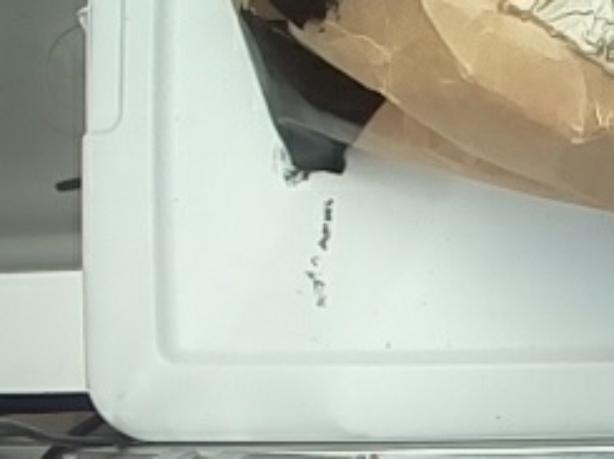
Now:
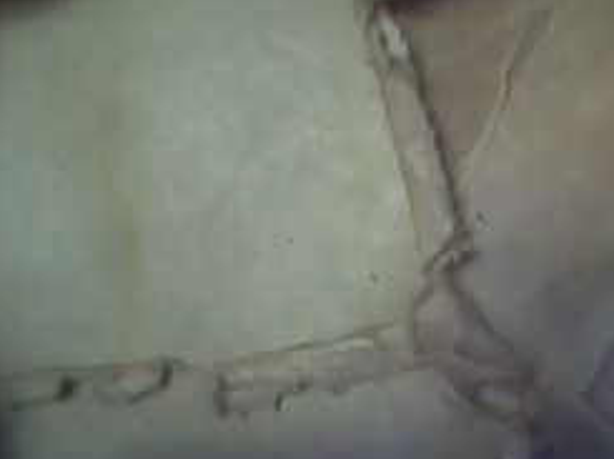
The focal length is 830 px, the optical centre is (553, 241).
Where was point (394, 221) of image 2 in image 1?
out of view
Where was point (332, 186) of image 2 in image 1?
out of view
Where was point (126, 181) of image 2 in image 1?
out of view
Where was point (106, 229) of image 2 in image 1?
out of view
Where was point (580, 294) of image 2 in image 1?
out of view
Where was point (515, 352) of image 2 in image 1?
out of view
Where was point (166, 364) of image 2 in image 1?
out of view
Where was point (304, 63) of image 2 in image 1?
out of view
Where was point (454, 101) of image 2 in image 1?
out of view
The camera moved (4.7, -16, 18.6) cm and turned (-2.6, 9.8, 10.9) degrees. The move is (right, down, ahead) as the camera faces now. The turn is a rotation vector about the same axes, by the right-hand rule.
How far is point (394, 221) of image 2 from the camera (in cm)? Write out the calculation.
In image 1: out of view, so can't triangulate
Estimated depth ≈ 9.7 cm
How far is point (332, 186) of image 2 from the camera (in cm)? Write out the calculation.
In image 1: out of view, so can't triangulate
Estimated depth ≈ 9.7 cm
